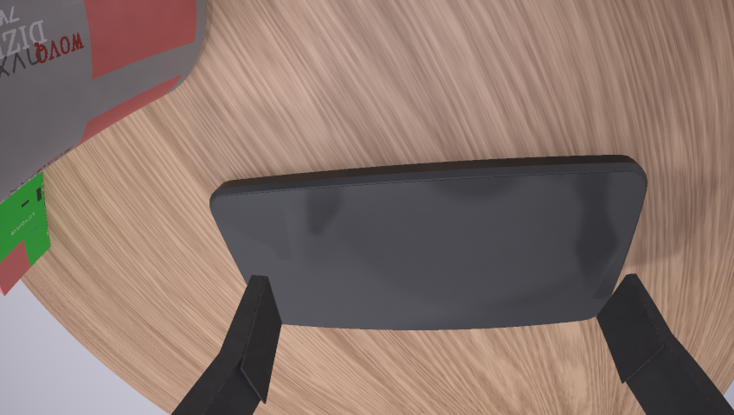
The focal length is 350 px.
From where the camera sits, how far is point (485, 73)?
0.259 ft

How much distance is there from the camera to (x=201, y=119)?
9.9 centimetres

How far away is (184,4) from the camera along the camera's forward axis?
0.216 ft

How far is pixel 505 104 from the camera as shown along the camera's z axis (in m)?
0.082

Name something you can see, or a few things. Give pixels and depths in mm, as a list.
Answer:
- phone [437,240]: 100 mm

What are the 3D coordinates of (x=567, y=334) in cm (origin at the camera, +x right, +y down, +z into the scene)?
(8.8, 5.6, 12.8)

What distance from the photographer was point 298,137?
9.8 centimetres

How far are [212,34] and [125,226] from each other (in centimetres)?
10.7

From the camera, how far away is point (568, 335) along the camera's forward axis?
129 millimetres

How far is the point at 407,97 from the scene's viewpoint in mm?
86

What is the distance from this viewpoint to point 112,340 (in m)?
0.235

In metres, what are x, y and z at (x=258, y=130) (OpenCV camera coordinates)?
(-0.033, -0.023, 0.099)

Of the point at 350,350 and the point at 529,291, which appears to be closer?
the point at 529,291

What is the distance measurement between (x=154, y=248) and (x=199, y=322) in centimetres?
5.3

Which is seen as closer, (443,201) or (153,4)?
(153,4)

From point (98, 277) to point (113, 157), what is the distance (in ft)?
0.368

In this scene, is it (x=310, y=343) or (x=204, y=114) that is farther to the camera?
(x=310, y=343)

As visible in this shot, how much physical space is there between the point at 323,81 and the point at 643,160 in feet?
0.320
